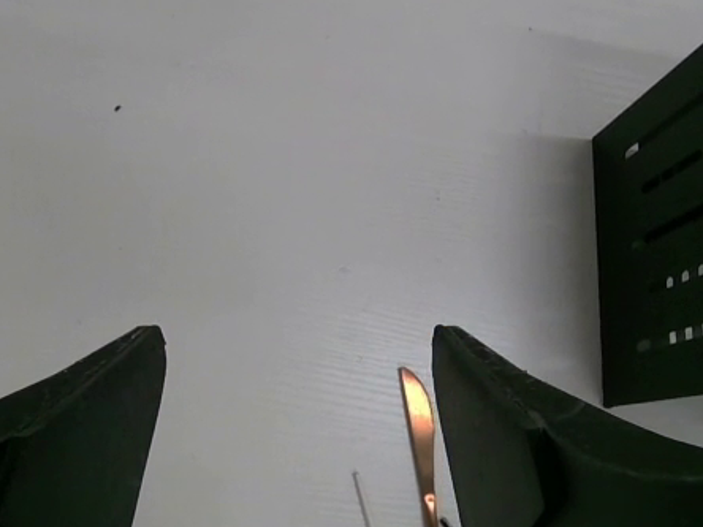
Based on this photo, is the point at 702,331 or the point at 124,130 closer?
the point at 702,331

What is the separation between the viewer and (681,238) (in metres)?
0.339

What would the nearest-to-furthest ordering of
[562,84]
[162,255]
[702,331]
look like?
1. [702,331]
2. [162,255]
3. [562,84]

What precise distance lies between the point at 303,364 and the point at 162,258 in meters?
0.103

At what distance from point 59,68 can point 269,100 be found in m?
0.133

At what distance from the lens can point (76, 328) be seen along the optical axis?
0.335 metres

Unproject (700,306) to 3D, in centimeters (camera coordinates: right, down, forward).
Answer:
(17.5, 2.2, 31.8)

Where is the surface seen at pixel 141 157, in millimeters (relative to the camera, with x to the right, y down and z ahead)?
(-128, -65, 372)

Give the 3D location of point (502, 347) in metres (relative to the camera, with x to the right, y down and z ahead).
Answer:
(0.092, 0.051, 0.383)

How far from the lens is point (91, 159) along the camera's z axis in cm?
36.5

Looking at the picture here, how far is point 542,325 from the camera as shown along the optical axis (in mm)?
393

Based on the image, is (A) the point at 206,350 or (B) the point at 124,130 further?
(B) the point at 124,130

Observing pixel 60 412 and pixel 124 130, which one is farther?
pixel 124 130

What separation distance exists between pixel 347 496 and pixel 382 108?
0.804 ft

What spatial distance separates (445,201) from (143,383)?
0.992ft

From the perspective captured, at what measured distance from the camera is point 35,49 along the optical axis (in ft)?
1.243

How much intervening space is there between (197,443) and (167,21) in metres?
0.271

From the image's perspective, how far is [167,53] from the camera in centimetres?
39.7

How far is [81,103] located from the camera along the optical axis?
1.229 ft

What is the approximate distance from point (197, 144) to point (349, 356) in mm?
161

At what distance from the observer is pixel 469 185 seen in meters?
0.413

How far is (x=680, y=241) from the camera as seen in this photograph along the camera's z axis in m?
0.340

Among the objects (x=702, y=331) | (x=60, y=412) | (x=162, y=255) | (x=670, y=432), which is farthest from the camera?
(x=670, y=432)
